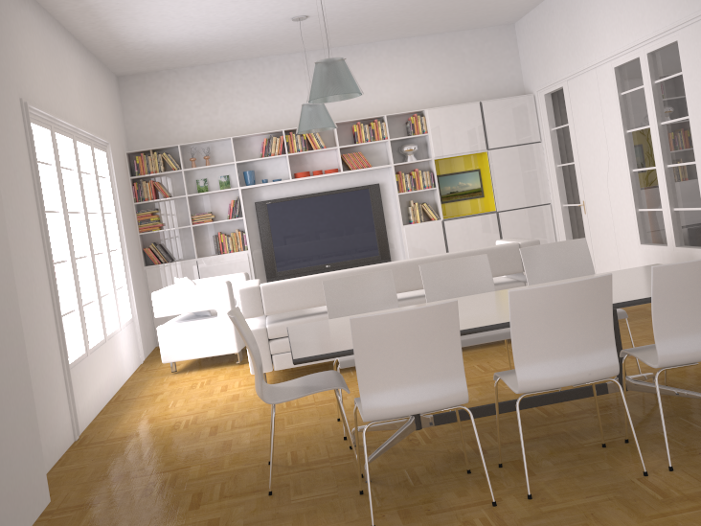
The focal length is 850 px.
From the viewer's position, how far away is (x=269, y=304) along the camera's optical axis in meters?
7.12

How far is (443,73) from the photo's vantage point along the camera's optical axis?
448 inches

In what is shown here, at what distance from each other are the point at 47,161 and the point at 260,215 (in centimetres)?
438

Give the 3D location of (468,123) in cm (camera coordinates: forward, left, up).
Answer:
(1105, -155, 184)

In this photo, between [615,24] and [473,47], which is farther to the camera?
[473,47]

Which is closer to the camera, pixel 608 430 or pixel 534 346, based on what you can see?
pixel 534 346

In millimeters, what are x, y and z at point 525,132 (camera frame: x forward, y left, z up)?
(11132, -2315, 1724)

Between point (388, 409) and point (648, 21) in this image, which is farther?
point (648, 21)

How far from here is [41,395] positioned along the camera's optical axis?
5.66 metres

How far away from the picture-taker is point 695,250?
7592 mm

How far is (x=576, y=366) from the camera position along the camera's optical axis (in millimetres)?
3781

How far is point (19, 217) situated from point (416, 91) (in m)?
6.74

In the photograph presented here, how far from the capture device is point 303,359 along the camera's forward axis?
13.2 ft

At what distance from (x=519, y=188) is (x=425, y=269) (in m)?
5.82

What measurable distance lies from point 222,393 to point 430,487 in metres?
3.39

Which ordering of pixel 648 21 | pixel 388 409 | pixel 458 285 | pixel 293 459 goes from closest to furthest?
pixel 388 409 < pixel 293 459 < pixel 458 285 < pixel 648 21

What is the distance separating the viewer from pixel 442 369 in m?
3.73

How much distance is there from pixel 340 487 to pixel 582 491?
4.00 ft

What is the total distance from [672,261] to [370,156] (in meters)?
4.47

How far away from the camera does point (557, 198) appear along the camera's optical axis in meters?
10.9

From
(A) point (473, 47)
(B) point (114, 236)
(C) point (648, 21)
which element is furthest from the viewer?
(A) point (473, 47)

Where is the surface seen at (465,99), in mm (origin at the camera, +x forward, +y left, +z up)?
(11422, -1570, 2227)

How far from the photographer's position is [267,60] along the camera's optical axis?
439 inches
